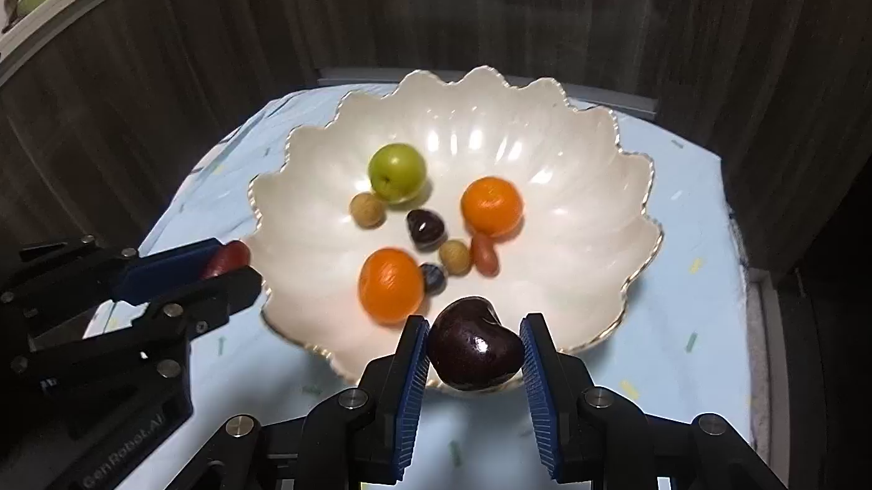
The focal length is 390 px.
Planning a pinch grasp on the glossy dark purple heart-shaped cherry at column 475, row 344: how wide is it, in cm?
~2.5 centimetres
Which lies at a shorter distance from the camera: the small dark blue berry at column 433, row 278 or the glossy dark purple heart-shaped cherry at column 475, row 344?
The glossy dark purple heart-shaped cherry
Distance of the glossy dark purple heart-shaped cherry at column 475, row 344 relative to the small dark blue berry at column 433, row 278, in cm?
~15.3 centimetres
